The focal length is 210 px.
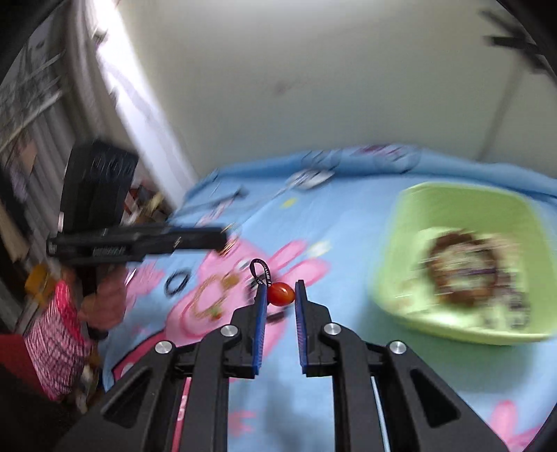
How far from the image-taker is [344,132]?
14.44 inches

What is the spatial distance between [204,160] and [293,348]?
718 mm

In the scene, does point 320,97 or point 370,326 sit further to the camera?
point 320,97

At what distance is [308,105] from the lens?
14.45 inches

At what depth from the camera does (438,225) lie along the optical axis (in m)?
0.205

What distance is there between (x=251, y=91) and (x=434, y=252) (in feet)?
1.569

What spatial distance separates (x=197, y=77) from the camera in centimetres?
44.8

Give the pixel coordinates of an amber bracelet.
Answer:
(205, 299)

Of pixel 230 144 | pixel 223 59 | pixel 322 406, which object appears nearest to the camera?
pixel 322 406

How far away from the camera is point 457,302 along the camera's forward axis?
0.128 metres

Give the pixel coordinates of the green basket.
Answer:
(400, 296)

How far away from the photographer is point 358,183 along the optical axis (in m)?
0.353

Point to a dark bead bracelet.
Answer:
(178, 282)

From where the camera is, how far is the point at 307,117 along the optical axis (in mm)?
387

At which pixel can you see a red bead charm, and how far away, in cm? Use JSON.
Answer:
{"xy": [280, 294], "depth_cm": 14.9}

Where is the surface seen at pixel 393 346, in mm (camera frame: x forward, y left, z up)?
(62, -41, -39)

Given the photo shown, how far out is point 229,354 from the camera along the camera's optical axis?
67 millimetres

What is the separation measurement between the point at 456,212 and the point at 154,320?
0.438 m

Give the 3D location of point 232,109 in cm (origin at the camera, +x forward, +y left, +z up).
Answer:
(47.7, 12.5, 33.5)

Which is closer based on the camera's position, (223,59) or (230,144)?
(223,59)

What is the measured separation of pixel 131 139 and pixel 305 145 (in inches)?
27.50
